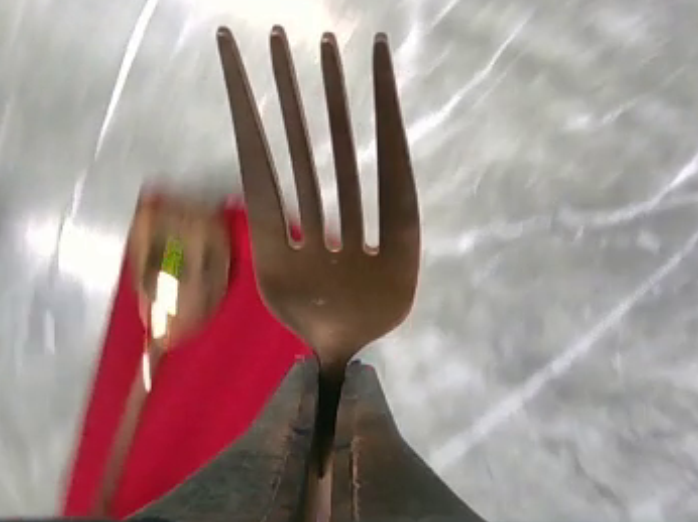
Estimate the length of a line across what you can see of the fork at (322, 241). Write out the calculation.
Physical size: about 2.7 cm
Endpoints: (252, 253), (417, 226)
Apparent size = sqrt((417 - 252)^2 + (253 - 226)^2) = 167 px
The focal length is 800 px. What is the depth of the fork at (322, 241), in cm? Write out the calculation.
Depth = focal length * physical size / apparent size = 800 * 2.7 / 167 = 12.9 cm
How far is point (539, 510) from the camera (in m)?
0.313
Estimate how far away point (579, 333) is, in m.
0.297
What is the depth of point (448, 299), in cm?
29.8
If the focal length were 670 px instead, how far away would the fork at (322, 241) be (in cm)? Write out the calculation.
Depth = focal length * physical size / apparent size = 670 * 2.7 / 167 = 10.8 cm
